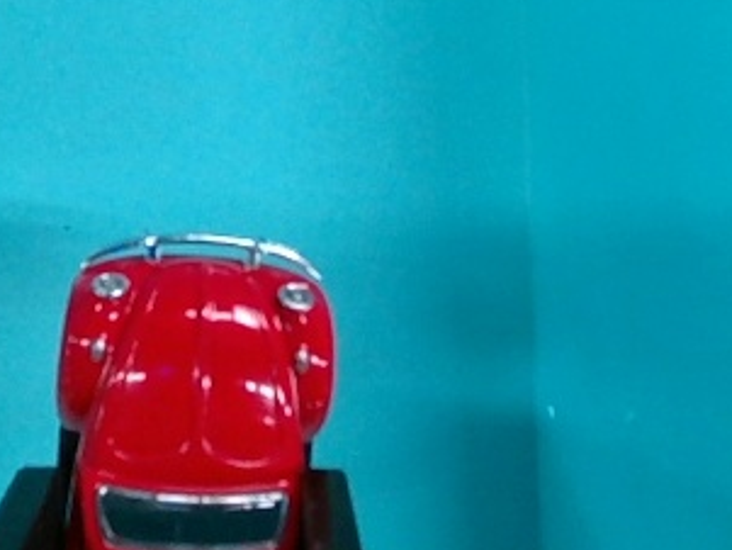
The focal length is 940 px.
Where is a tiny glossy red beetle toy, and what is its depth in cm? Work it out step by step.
Position in the image: (195, 378)
Edge pixels: (72, 495), (301, 507)
Span in pixels = √((301 − 72)² + (507 − 495)²) = 229 px
Real span ≈ 3.3 cm
Distance = focal length × real span ÷ span in pixels = 940 × 3.3 ÷ 229 = 13.5 cm
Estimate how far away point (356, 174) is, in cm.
25.1
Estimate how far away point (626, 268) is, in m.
0.22
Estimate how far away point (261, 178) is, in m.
0.25
